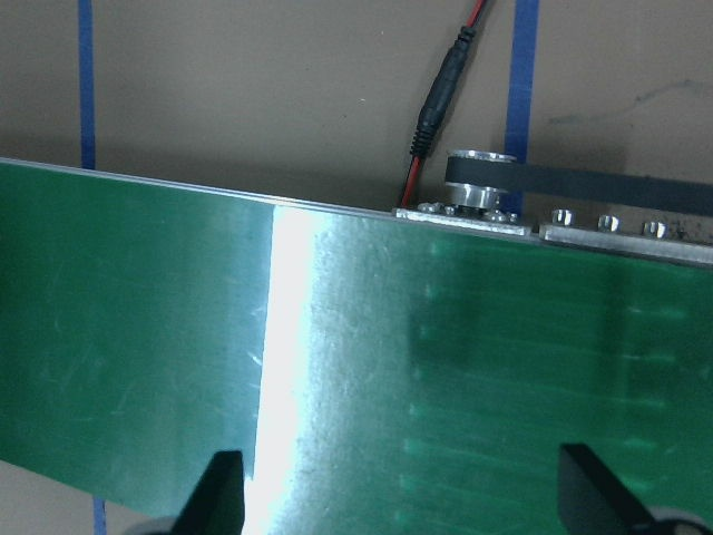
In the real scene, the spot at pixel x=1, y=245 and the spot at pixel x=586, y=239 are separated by 26.1 centimeters, point to point.
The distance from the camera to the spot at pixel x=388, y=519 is 20.1 centimeters.
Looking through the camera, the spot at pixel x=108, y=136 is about 30.1 centimeters away.
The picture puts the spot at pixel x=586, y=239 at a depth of 16.8 centimeters.
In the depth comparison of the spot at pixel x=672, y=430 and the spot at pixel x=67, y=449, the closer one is the spot at pixel x=672, y=430.
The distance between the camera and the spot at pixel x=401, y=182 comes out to 25.3 centimeters.
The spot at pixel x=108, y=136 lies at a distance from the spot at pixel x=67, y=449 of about 17.3 centimeters.
